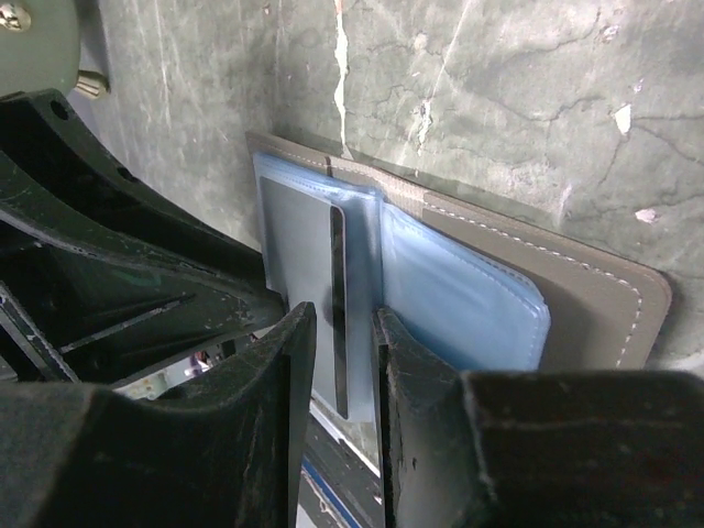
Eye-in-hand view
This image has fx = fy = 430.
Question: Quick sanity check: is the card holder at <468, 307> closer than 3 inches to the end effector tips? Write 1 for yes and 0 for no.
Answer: 1

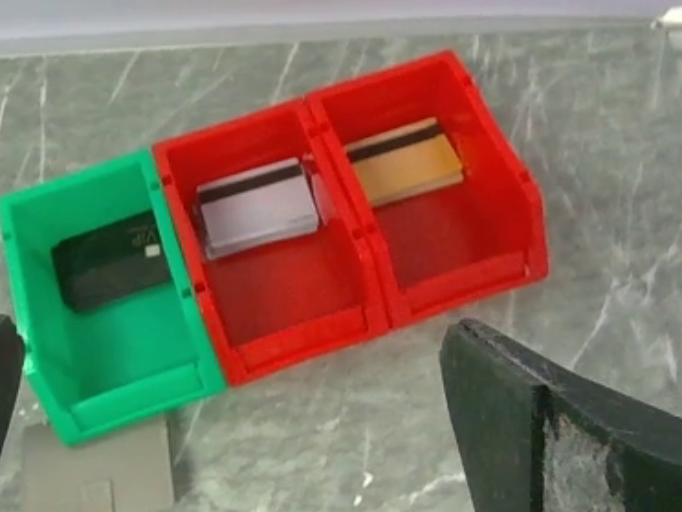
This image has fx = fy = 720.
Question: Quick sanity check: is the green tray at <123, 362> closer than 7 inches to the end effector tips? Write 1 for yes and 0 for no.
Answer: 0

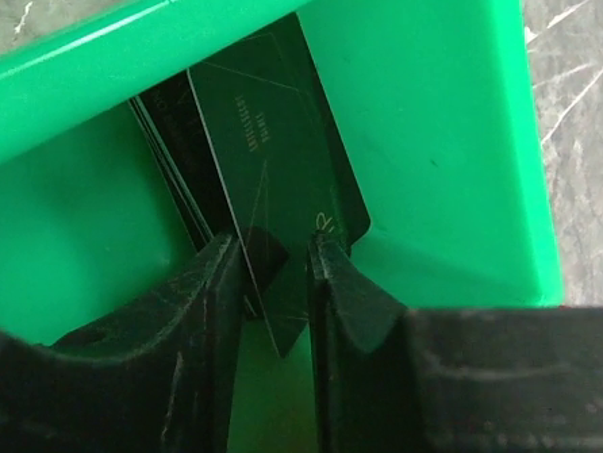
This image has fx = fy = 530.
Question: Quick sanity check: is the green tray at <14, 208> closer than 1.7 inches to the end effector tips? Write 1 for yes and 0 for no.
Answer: 0

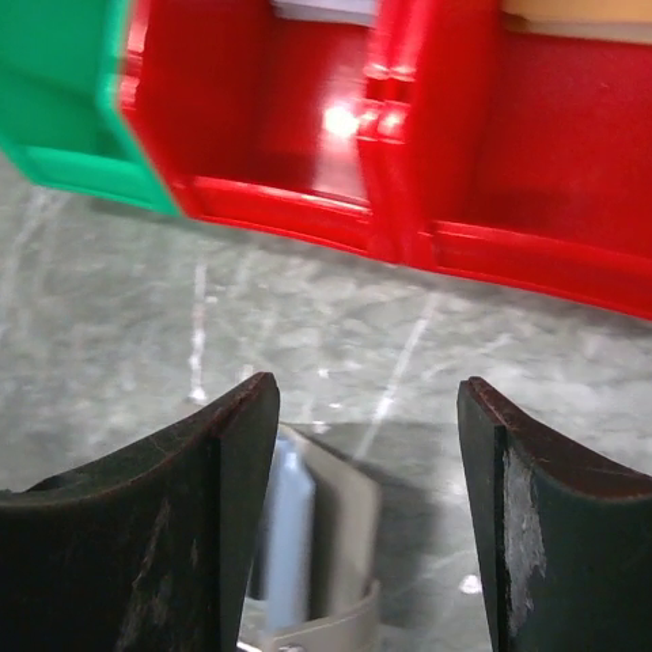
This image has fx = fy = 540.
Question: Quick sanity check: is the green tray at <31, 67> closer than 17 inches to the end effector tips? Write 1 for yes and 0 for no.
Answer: 1

